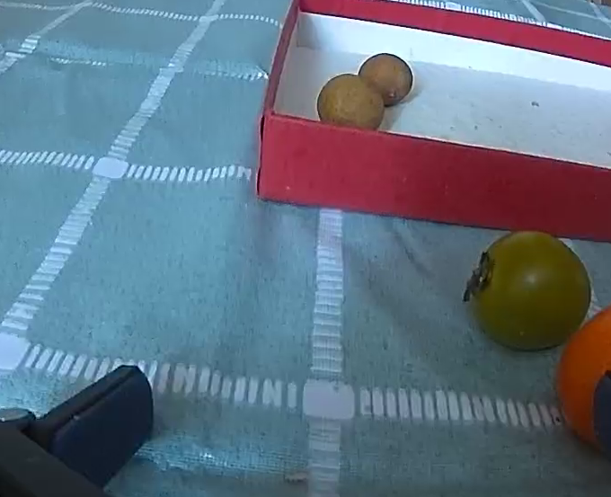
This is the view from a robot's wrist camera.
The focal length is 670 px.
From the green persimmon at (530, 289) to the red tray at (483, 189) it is sixty-four millimetres.
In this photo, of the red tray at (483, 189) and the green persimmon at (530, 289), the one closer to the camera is the green persimmon.
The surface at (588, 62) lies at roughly three hundred eighty-nine millimetres from the camera.
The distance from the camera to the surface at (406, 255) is two hundred thirty-one millimetres.
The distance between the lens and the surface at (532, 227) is two hundred forty-six millimetres.
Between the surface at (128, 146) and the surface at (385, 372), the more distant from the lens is the surface at (128, 146).
